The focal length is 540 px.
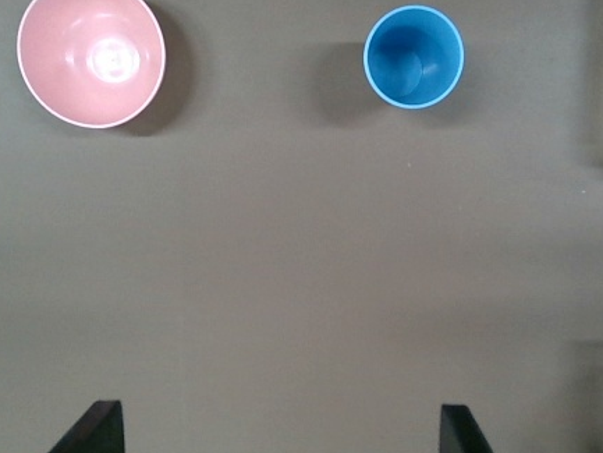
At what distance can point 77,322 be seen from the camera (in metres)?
0.602

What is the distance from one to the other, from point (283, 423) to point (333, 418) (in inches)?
2.25

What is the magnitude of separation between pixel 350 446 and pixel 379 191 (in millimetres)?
296

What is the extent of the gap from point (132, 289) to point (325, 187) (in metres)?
0.236

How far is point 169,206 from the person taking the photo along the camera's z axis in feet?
1.891

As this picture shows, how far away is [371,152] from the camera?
56.0 cm

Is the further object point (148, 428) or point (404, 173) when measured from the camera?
point (148, 428)

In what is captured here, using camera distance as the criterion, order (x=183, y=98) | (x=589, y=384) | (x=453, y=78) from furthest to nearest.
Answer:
(x=589, y=384), (x=183, y=98), (x=453, y=78)

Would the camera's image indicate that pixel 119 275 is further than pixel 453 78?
Yes

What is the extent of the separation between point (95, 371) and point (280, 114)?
351 mm

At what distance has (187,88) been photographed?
0.555 m

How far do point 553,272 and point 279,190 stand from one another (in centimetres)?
31.1

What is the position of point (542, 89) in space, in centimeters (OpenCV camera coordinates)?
(24.9, -14.1, 54.4)

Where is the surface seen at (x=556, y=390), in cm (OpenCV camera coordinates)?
(29.0, 18.7, 60.1)

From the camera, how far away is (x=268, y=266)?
58.5 cm

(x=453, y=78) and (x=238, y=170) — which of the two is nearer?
(x=453, y=78)

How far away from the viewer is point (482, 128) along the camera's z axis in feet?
1.812

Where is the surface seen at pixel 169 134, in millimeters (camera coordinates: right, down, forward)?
(-137, -95, 563)

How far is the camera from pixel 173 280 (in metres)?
0.590

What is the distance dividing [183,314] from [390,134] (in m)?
0.296

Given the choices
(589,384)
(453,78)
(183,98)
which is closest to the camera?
(453,78)

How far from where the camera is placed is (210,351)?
603mm

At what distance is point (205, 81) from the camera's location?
0.553 meters
